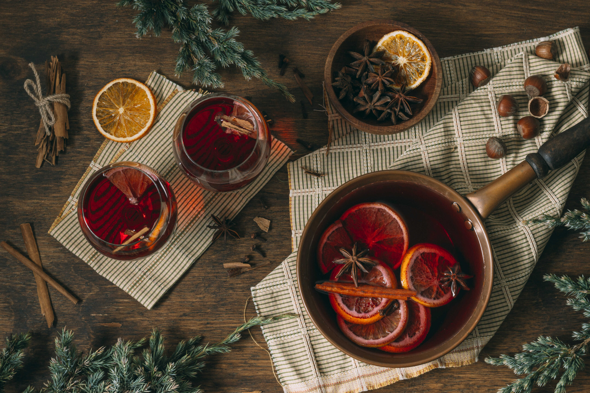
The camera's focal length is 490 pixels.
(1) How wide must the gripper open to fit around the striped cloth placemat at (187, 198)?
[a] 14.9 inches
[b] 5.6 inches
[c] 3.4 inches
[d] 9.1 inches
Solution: b
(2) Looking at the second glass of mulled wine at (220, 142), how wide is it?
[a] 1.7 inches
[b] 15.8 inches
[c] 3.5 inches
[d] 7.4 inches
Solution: c
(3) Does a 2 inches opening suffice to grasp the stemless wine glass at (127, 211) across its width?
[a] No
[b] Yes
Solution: a
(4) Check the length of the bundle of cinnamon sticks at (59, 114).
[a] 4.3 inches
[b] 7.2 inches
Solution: a
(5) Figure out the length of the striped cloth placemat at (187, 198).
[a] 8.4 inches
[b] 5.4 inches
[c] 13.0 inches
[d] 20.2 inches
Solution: a
